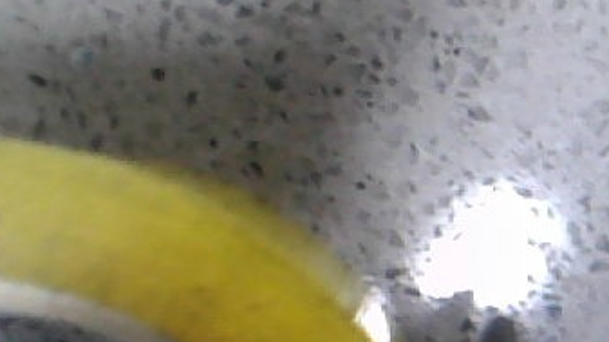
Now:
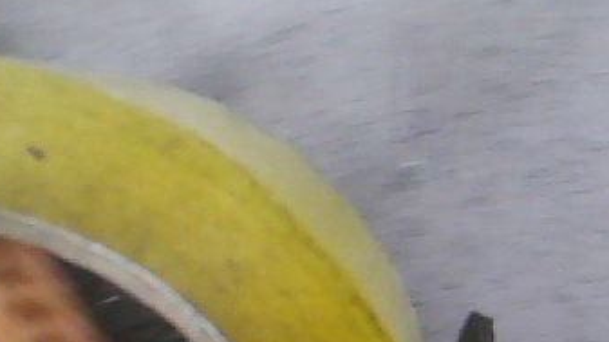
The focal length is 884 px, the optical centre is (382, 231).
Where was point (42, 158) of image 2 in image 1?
moved
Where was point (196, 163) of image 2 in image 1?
moved
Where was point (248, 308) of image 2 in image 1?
moved
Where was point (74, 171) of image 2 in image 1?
moved
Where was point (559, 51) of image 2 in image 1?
out of view
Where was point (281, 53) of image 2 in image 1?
out of view
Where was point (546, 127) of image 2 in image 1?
out of view
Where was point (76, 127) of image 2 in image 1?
moved
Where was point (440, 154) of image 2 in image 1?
out of view
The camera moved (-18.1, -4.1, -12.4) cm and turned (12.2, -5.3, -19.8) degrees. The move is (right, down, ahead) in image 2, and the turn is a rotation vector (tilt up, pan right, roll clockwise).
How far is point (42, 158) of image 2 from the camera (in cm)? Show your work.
Same point in image 1: it moved, so can't triangulate
Depth ≈ 8.2 cm
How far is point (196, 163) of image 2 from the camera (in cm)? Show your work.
Same point in image 1: it moved, so can't triangulate
Depth ≈ 8.4 cm
